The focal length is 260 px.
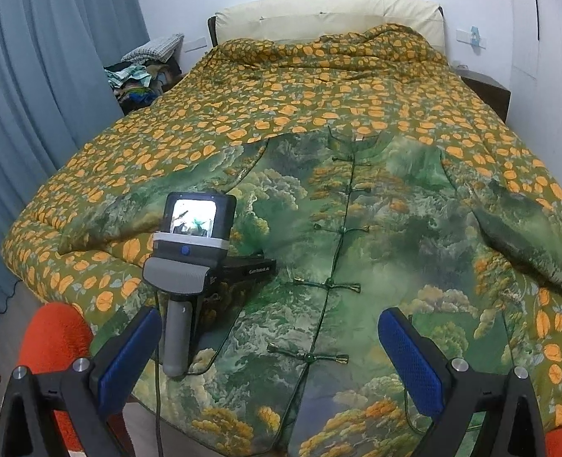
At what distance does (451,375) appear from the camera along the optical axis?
6.2cm

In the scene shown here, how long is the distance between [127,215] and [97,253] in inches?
4.09

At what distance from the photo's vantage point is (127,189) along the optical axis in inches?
22.17

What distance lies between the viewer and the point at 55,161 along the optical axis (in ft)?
4.211

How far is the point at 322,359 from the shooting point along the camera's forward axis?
23.5 cm

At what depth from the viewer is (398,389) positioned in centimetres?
19.6

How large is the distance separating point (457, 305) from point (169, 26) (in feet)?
8.844

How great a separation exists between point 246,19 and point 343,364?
6.675 ft

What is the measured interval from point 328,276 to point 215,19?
2183mm

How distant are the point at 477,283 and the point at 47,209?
110.0 cm

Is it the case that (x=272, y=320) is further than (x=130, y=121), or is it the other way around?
(x=130, y=121)

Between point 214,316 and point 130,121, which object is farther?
point 130,121

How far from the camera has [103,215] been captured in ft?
1.495

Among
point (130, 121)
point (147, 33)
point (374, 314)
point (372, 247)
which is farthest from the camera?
point (147, 33)

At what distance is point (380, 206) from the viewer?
0.379 meters

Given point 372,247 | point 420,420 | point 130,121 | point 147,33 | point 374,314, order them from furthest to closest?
point 147,33 → point 130,121 → point 372,247 → point 374,314 → point 420,420

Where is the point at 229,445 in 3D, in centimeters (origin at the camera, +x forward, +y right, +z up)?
(17.8, -4.7, -20.8)

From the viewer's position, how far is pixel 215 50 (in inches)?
58.49

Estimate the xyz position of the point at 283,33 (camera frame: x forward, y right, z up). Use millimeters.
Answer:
(1372, 37, 1311)

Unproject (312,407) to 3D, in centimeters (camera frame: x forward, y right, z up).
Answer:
(20.0, 3.2, -16.8)

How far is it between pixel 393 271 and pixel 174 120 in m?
0.940

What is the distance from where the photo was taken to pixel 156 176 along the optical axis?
0.590 meters

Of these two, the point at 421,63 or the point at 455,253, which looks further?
the point at 421,63
